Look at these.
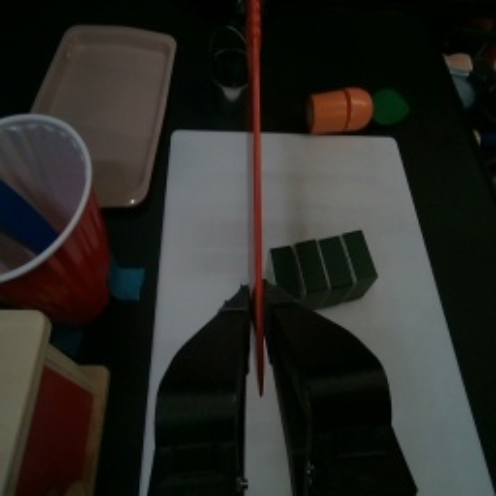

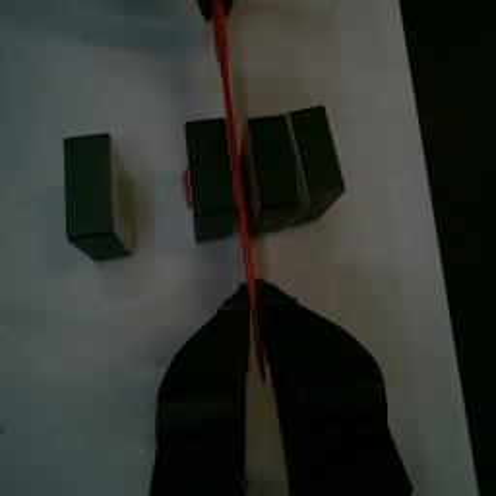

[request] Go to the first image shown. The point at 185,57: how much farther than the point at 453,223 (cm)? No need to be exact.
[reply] roughly 11 centimeters
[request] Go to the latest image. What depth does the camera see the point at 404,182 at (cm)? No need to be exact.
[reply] roughly 18 centimeters
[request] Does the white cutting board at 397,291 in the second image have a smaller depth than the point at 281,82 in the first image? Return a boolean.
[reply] true
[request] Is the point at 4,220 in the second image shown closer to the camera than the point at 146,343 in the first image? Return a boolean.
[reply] true
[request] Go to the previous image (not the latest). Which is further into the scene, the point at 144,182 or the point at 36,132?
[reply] the point at 144,182
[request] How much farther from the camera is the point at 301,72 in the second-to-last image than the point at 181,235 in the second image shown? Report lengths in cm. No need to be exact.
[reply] 24 centimeters
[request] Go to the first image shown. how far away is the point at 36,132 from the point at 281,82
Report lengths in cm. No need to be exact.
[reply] roughly 28 centimeters
